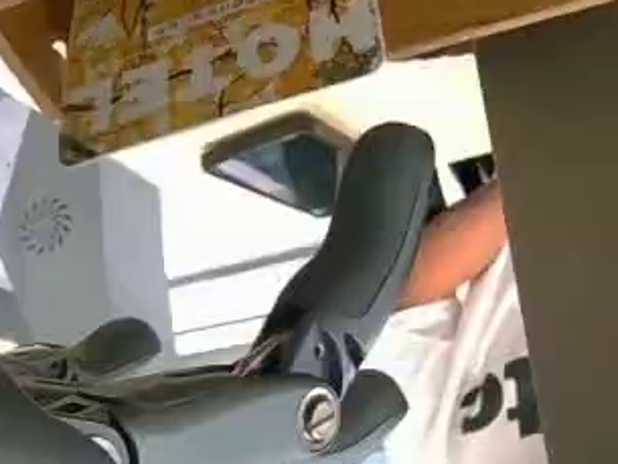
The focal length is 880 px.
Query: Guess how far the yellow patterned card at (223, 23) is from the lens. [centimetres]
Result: 13.9 cm
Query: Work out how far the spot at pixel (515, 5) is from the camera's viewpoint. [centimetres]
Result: 15.4 cm
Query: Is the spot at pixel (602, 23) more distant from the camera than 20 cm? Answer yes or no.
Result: yes
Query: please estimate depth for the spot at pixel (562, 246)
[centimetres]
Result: 25.9 cm
